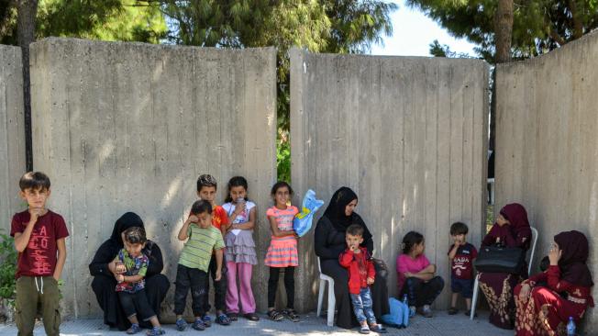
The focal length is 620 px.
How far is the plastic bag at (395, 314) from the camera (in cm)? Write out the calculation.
Endpoints: (394, 297), (394, 327)
Real size ≈ 26.4 cm
Apparent size = 327 - 297 = 30 px
Depth = focal length × real size / apparent size = 620 × 26.4 / 30 = 545.6 cm
